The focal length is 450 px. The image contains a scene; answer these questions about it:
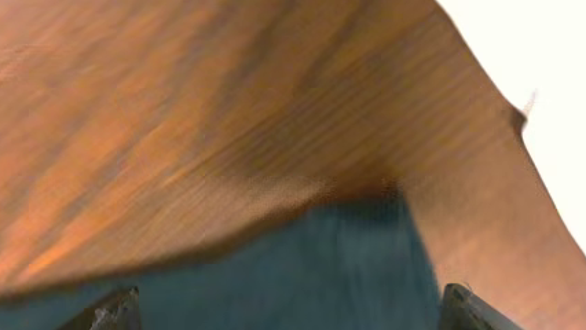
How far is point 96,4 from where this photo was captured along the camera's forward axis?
187 millimetres

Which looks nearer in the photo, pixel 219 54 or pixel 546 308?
pixel 546 308

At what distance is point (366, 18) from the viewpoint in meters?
0.165

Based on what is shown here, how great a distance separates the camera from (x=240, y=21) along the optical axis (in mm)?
174

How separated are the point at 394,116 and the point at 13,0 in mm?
174

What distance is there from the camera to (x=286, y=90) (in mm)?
170

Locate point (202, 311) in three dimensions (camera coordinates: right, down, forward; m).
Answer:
(-0.034, 0.056, 0.172)

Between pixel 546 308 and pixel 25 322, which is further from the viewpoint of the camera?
pixel 25 322

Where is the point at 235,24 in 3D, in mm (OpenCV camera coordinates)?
(-22, -56, 174)

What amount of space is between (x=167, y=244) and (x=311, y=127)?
7.3 cm

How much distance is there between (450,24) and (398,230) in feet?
0.250

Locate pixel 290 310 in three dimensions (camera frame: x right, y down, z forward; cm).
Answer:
(-0.1, 5.3, 16.5)

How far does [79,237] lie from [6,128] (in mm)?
60

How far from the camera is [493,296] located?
0.502 ft

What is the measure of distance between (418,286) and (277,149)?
0.071 m

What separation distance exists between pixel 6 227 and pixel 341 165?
0.146 metres

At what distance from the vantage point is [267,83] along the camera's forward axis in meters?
0.171

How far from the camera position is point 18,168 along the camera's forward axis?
0.190 metres

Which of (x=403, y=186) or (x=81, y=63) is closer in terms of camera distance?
(x=403, y=186)

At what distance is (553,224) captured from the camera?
0.150 meters

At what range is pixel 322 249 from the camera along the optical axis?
16.4 cm
